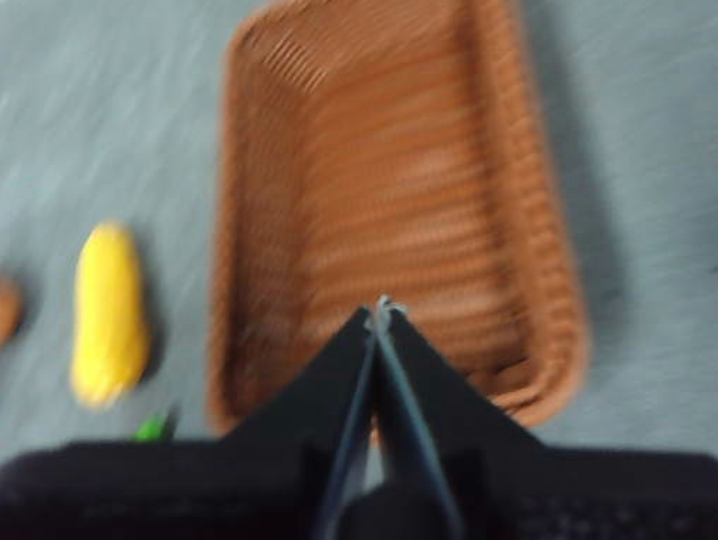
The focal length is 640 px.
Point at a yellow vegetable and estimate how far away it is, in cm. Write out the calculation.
Location: (111, 310)
Edges: (75, 313), (146, 318)
Size in the image = √((146 - 75)² + (318 - 313)²) = 71 px
Real size ≈ 4.7 cm
Depth = focal length · real size / size in the image = 640 · 4.7 / 71 = 42.4 cm
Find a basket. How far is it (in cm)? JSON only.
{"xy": [395, 172], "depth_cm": 39.6}
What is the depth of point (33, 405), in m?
0.477
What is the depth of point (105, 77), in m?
0.607
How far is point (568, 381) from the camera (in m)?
0.270
